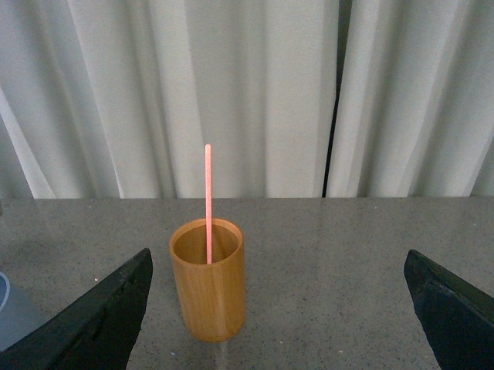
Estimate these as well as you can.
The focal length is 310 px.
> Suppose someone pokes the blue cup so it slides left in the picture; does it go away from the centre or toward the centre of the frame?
away from the centre
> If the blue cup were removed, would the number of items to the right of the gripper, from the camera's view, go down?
no
